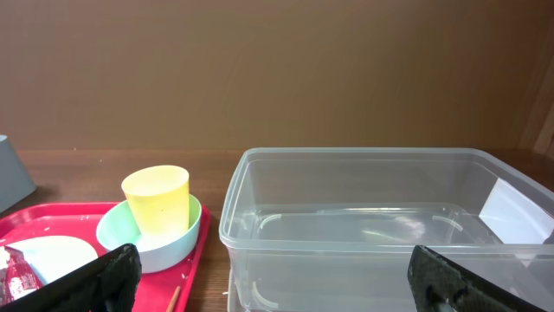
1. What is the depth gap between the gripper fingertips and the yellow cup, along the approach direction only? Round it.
22 centimeters
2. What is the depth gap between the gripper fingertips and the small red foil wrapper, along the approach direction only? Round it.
13 centimeters
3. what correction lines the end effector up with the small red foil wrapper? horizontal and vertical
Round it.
25 centimeters left / 16 centimeters down
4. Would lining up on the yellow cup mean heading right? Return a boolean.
false
